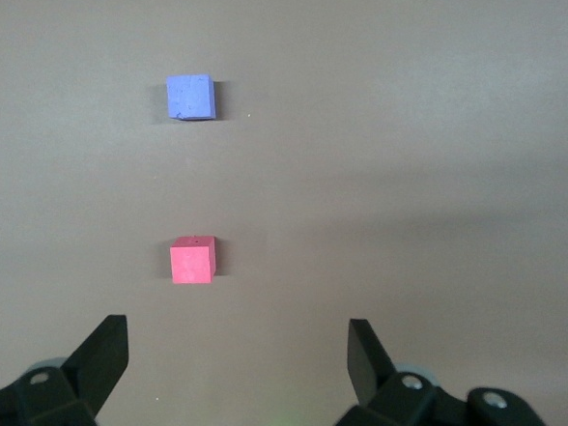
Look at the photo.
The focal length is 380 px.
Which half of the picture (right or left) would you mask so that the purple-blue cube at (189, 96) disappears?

Left

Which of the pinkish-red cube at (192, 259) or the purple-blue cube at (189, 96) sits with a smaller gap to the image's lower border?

The pinkish-red cube

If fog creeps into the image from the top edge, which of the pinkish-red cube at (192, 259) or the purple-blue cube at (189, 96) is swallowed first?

The purple-blue cube

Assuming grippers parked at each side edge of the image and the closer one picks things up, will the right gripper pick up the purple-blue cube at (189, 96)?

No

